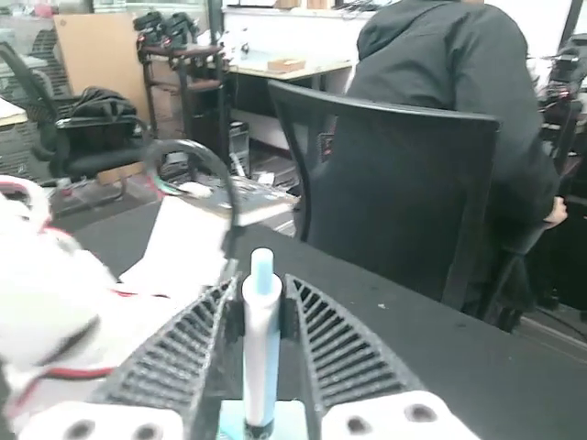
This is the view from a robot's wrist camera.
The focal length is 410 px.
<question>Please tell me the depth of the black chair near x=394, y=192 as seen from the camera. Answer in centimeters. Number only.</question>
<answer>69.5</answer>
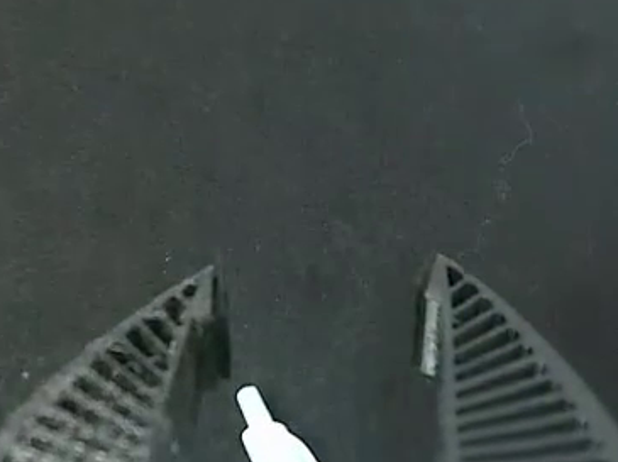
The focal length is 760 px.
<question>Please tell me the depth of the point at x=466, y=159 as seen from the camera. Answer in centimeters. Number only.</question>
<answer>24.3</answer>
